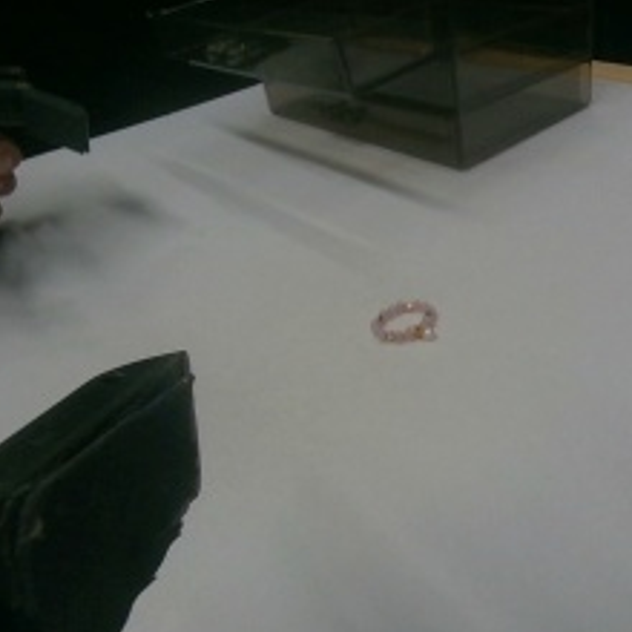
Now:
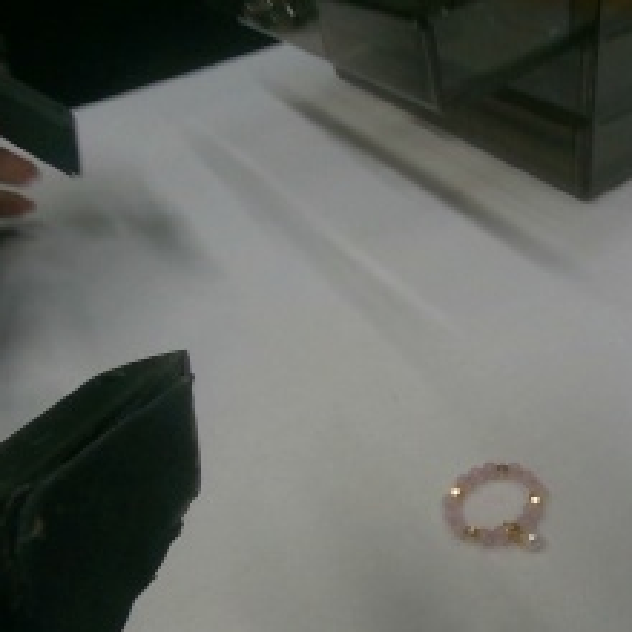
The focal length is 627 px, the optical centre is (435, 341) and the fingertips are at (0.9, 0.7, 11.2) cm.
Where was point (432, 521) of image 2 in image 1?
[367, 337]
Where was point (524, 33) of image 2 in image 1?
[404, 53]
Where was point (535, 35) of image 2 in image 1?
[412, 55]
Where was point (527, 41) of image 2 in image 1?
[407, 58]
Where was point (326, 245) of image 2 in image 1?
[276, 212]
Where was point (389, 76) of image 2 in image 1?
[315, 82]
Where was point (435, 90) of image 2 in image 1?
[348, 83]
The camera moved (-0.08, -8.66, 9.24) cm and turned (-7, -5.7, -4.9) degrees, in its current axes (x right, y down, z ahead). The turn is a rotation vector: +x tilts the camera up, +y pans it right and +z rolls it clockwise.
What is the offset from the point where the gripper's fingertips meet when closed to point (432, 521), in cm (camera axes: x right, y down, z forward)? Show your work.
In image 1: (367, 337)
Lens distortion: small
Without the rotation = (367, 337) rotated by (7, 5.7, 4.9) degrees = (433, 257)
Disparity in y = 257 - 521 = -264 px
Pixels from centre = 257 - 341 = -84 px
Depth = (focal length * move down - pixels from centre * move ahead) / disparity = (627 * (-8.66) - (-84) * 9.24) / (-264) = (-5429.82 - (-776.16)) / (-264) = -4653.66 / (-264) = 17.6 cm
Right of the camera = (x - centre x) * depth / focal length = (432 - 435) * 17.6 / 627 = -0.1 cm
Down from the camera = (y - centre y) * depth / focal length = (521 - 341) * 17.6 / 627 = 5.1 cm
Offset = (right, down, depth) - fingertips = (-0.1, 5.1, 17.6) - (0.9, 0.7, 11.2) = (-1.0, 4.4, 6.4) cm
Between the fingers? no
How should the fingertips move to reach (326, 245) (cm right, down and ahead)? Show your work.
In image 1: (276, 212)
Lens distortion: small
Without the rotation = (276, 212) rotated by (7, 5.7, 4.9) degrees = (352, 122)
Disparity in y = 122 - 245 = -123 px
Pixels from centre = 122 - 341 = -219 px
Depth = (focal length * move down - pixels from centre * move ahead) / disparity = (627 * (-8.66) - (-219) * 9.24) / (-123) = (-5429.82 - (-2023.56)) / (-123) = -3406.26 / (-123) = 27.7 cm
Right of the camera = (x - centre x) * depth / focal length = (326 - 435) * 27.7 / 627 = -4.8 cm
Down from the camera = (y - centre y) * depth / focal length = (245 - 341) * 27.7 / 627 = -4.2 cm
Offset = (right, down, depth) - fingertips = (-4.8, -4.2, 27.7) - (0.9, 0.7, 11.2) = (-5.7, -4.9, 16.5) cm
Between the fingers? no
